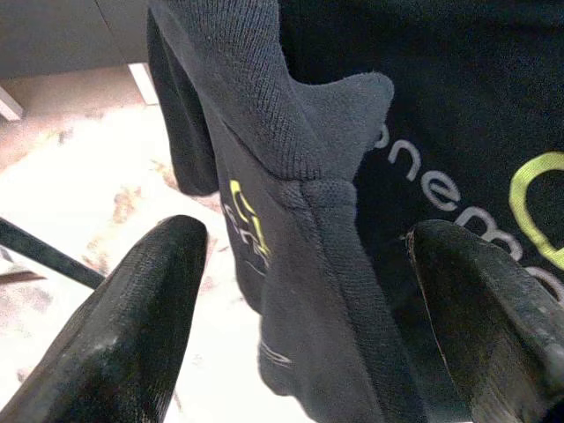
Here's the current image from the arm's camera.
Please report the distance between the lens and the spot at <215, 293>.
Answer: about 80.8 centimeters
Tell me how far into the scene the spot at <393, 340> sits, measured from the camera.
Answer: about 7.2 centimeters
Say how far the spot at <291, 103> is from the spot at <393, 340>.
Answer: about 5.5 centimeters
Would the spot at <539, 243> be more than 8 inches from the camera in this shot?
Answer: no
